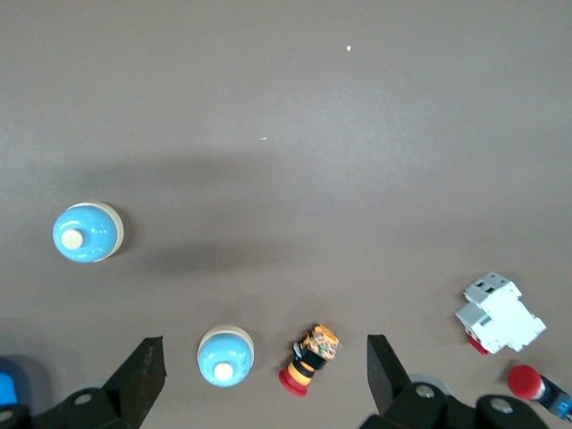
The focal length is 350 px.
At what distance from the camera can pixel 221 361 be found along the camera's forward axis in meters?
0.366

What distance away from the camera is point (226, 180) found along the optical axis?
1.222 feet

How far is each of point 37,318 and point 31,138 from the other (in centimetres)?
20.0

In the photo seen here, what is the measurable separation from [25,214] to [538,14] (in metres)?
0.583

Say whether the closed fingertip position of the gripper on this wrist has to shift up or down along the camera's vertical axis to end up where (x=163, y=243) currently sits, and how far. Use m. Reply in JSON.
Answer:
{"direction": "up", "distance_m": 0.029}

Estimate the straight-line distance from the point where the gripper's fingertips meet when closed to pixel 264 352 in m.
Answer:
0.265

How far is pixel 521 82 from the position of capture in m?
0.371

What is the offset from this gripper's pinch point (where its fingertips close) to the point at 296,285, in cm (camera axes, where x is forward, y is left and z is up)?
(23.2, -2.0, -2.0)

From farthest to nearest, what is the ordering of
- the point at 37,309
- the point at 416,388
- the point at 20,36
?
the point at 37,309 → the point at 20,36 → the point at 416,388

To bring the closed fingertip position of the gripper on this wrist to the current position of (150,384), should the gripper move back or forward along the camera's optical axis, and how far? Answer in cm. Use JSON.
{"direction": "back", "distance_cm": 3.0}

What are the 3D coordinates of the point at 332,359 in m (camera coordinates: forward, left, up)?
(0.414, -0.054, -0.173)

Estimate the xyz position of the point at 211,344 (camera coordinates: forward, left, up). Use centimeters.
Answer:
(37.6, 8.3, -14.0)

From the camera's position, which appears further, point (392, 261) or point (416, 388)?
point (392, 261)

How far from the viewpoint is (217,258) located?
386 mm

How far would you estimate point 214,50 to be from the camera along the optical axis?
0.350m

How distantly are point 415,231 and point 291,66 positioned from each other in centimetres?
22.6

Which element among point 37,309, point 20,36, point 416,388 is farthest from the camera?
point 37,309

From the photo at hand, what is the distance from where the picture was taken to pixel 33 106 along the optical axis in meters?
0.350

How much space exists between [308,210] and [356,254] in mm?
75

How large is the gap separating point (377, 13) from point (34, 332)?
51.2cm

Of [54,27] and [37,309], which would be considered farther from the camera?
[37,309]

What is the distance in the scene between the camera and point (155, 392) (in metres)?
0.138

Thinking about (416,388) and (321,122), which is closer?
(416,388)

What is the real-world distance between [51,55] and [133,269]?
23.3 cm

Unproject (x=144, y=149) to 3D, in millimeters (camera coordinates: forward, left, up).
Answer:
(363, 151, 70)

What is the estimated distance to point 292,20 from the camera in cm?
34.9

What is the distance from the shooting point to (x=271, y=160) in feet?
1.219
